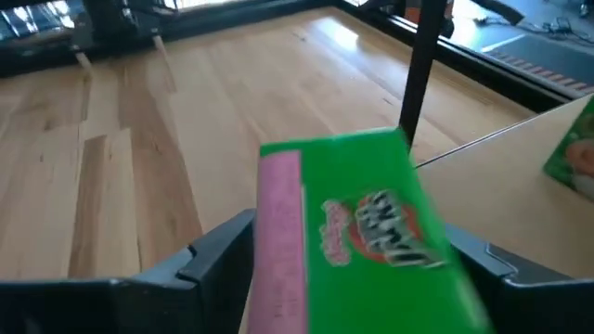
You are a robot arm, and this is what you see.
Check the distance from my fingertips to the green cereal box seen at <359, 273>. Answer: 47mm
